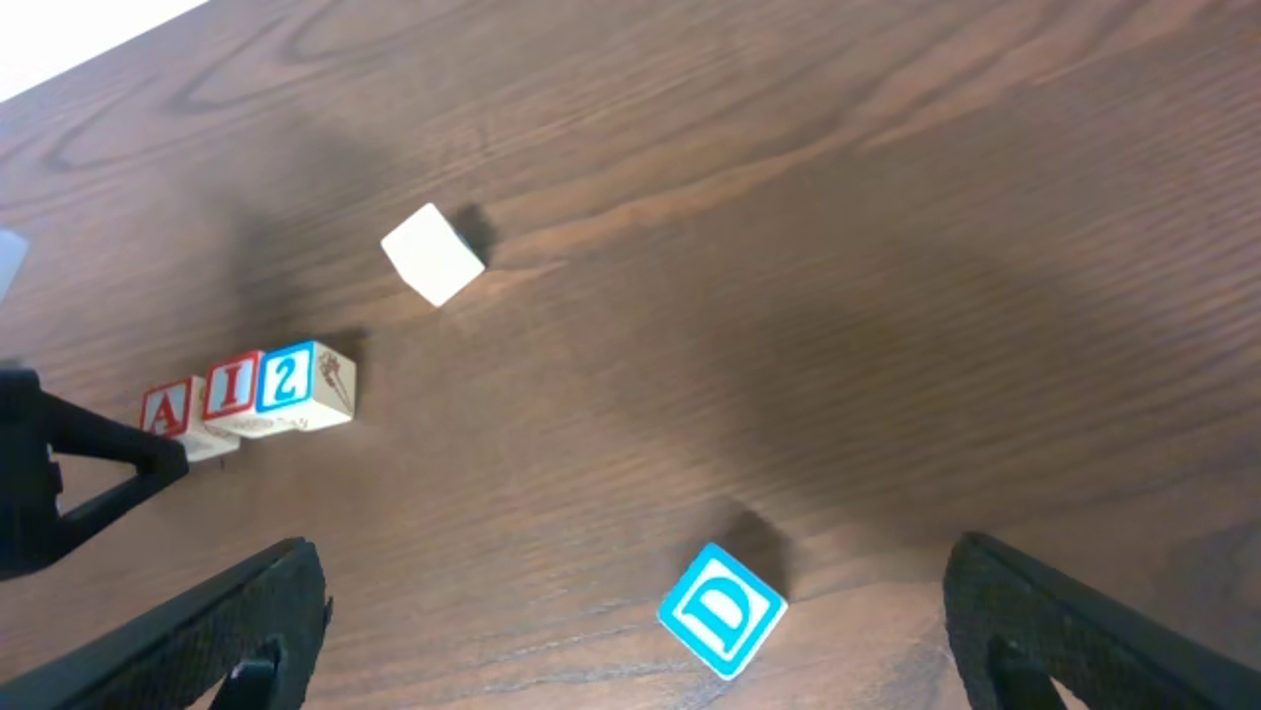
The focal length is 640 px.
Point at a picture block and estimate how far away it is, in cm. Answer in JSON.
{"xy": [304, 371], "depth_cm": 27.9}
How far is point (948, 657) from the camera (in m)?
0.204
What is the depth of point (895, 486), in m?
0.227
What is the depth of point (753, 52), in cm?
31.8
